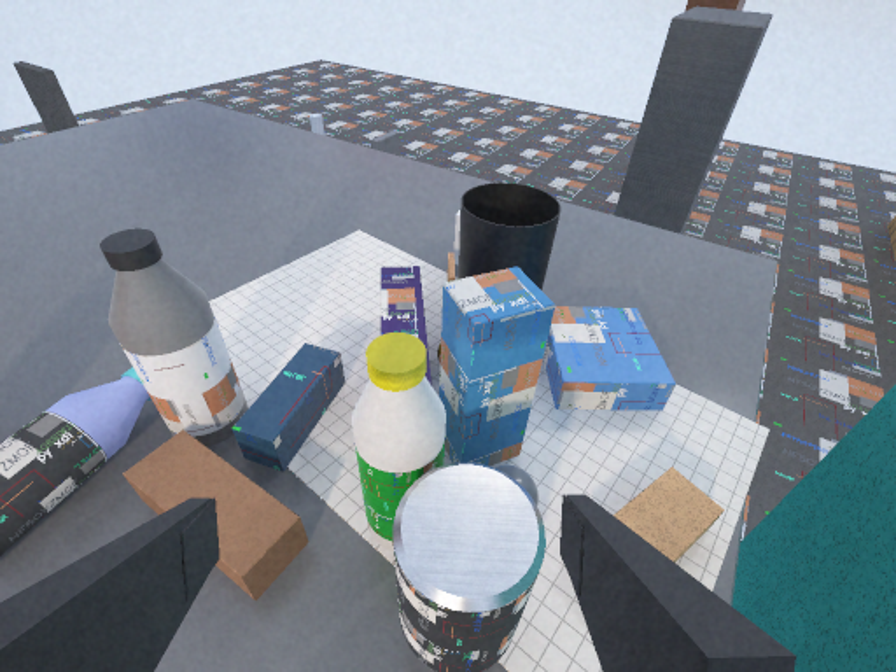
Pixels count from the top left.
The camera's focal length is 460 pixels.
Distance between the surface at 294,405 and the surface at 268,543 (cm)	10.6
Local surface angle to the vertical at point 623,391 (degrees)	3
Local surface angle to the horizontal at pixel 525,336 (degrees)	90
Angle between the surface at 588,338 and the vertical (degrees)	90
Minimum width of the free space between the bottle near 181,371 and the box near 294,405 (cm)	2.2
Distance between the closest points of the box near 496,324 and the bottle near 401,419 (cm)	2.5
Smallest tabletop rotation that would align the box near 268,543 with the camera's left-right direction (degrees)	33
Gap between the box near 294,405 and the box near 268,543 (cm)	1.9
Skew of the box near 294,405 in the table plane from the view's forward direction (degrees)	16
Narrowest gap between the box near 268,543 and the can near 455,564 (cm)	7.4
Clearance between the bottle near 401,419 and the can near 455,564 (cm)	0.9
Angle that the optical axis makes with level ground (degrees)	41
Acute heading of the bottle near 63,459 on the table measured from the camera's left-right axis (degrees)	69
